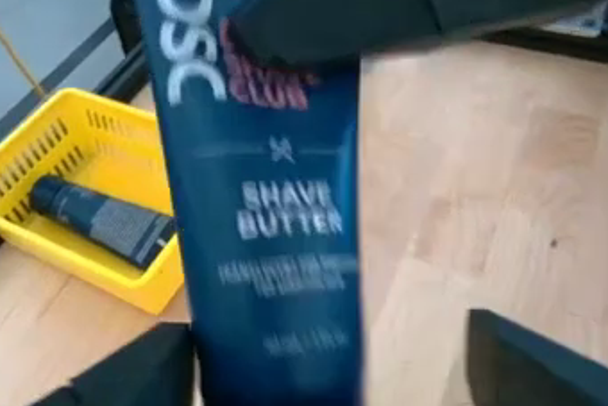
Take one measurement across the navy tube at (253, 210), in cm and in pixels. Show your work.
Actual size ≈ 3.2 cm
Edges: (178, 222), (355, 194)
Apparent size = √((355 - 178)² + (222 - 194)²) = 179 px
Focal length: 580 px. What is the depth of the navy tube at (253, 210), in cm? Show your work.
Depth = focal length × actual size / apparent size = 580 × 3.2 / 179 = 10.4 cm
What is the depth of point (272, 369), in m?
0.099
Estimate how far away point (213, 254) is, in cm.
9.9
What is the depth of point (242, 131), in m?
0.099
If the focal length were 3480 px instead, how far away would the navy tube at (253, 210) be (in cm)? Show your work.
Depth = focal length × actual size / apparent size = 3480 × 3.2 / 179 = 62.2 cm
